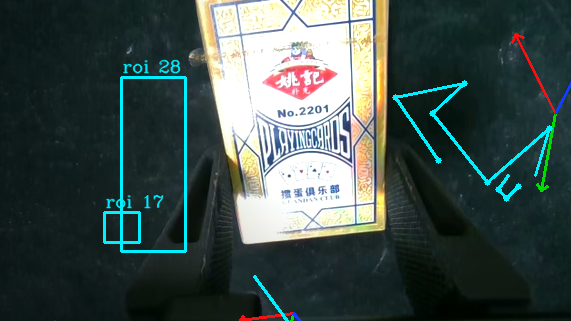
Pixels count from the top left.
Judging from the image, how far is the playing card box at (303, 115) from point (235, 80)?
Approx. 1.0 in
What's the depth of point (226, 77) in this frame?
Approx. 3.9 in
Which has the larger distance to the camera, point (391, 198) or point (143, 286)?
Point (391, 198)
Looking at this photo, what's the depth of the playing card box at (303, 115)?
Approx. 4.1 in
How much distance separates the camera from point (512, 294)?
Approx. 2.6 in
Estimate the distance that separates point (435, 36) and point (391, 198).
Approx. 2.6 in
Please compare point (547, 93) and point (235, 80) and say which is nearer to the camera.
Point (235, 80)
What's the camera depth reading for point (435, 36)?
Approx. 4.5 in
